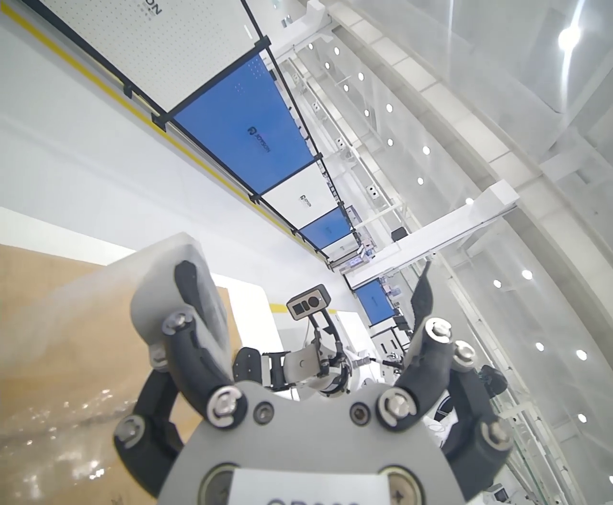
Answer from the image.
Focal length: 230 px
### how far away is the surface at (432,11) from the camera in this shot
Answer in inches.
Maybe 157.8 inches.

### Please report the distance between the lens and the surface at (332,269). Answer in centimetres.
The depth is 601.3 centimetres.

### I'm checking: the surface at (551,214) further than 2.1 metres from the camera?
Yes.

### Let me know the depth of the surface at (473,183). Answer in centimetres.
It's roughly 485.7 centimetres from the lens.

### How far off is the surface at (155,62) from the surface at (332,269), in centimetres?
Roughly 510.0 centimetres.

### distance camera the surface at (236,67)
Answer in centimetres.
Estimated at 181.8 centimetres.

